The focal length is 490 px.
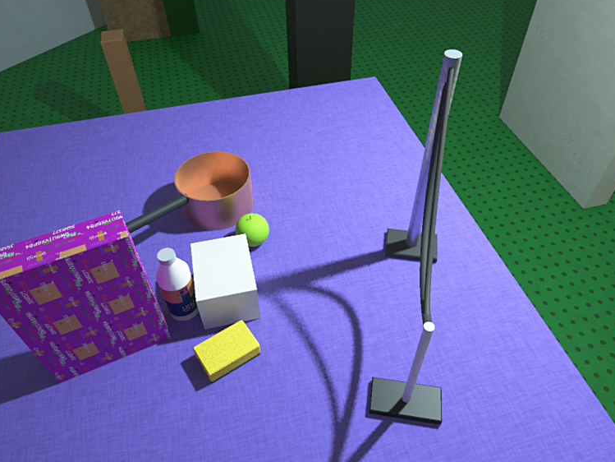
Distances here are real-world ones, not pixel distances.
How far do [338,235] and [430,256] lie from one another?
386mm

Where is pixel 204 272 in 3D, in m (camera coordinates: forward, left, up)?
(0.907, 0.192, -0.077)

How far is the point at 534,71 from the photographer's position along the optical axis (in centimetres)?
245.2

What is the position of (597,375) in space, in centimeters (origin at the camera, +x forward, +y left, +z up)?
(173.5, -104.2, -51.8)

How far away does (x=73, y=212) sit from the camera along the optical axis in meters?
1.16

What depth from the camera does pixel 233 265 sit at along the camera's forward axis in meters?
0.92

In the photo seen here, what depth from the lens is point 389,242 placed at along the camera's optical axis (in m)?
1.06

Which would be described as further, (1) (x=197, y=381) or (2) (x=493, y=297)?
(2) (x=493, y=297)

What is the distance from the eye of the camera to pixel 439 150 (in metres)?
0.75

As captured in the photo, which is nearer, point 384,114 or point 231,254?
point 231,254

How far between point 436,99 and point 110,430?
2.507 ft

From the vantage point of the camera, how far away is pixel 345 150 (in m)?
1.30

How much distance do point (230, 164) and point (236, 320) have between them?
0.41 m

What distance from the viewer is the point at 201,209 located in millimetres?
1061

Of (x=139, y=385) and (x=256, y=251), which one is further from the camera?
(x=256, y=251)

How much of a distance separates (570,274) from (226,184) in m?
1.58

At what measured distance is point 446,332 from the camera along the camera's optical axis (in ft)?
3.02
